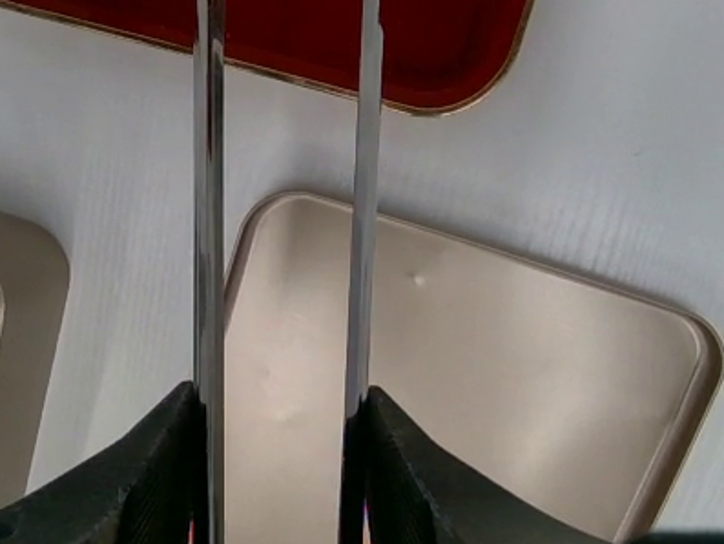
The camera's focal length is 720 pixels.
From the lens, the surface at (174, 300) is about 27.9 cm away.
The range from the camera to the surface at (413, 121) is 26.4 cm.
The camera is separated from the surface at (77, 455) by 29.2 cm.
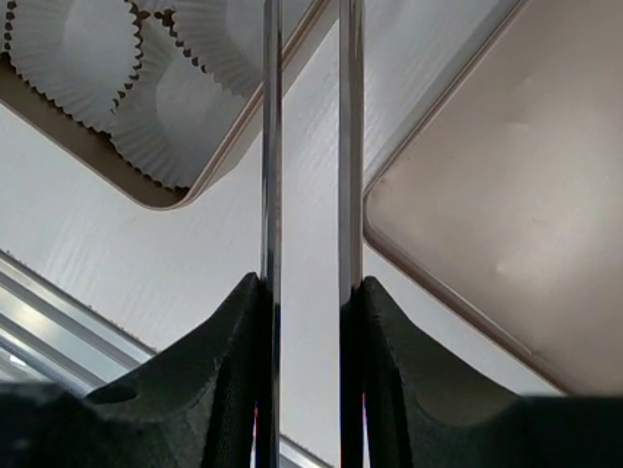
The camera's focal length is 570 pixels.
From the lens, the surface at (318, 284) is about 31.6 cm away.
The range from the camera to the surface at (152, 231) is 32.6 cm.
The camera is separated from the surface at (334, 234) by 30.3 cm.
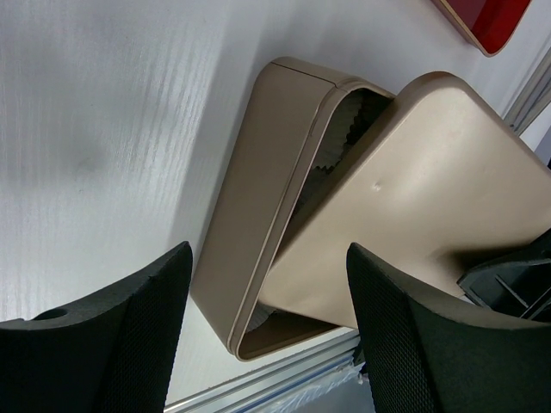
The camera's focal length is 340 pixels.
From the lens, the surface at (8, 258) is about 15.2 cm away.
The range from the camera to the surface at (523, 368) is 4.9 cm.
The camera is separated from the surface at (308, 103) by 15.9 cm.
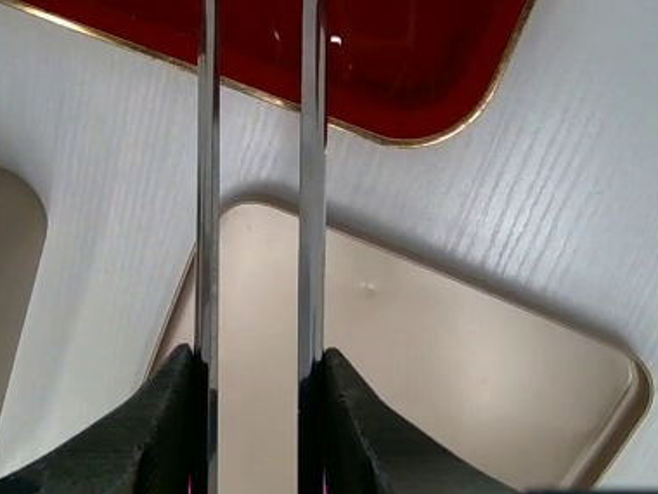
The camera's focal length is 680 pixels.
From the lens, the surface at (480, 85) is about 22.7 cm away.
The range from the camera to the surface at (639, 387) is 27.5 cm.
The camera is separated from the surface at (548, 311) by 26.8 cm.
